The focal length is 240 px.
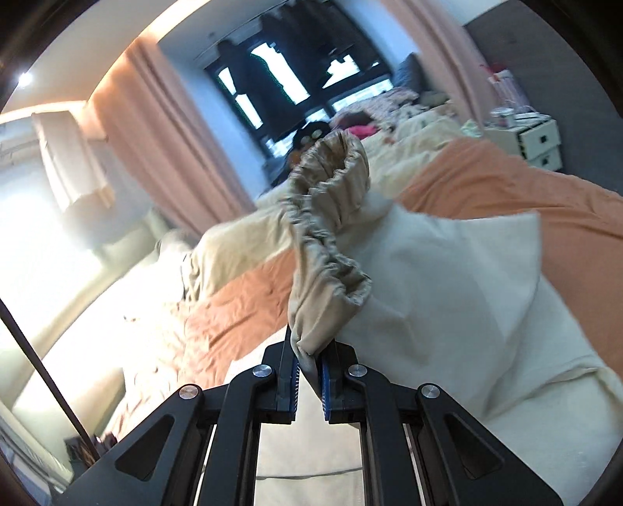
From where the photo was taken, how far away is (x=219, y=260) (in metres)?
0.953

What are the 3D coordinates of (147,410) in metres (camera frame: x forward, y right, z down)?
(0.527, -0.495, 0.434)

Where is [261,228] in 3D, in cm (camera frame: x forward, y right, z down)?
(96.0, -19.6, -15.5)

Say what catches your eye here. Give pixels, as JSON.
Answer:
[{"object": "dark window", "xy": [283, 79]}, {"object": "gathered elastic cuff", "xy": [331, 218]}]

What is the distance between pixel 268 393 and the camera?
73 mm

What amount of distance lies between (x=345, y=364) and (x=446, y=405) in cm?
4.0

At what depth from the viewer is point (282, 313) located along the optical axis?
59.6 cm

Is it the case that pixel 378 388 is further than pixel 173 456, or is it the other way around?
pixel 378 388

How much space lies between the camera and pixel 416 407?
0.210 feet

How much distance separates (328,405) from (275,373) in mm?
22

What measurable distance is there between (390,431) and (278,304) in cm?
60.1

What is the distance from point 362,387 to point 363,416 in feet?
0.033

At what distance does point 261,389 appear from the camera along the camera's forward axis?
0.074m

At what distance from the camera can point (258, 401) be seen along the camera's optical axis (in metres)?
0.069

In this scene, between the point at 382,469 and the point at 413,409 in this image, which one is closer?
the point at 382,469

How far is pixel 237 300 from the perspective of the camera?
0.785m

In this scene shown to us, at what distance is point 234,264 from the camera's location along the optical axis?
37.06 inches

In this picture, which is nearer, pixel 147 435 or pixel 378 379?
pixel 147 435
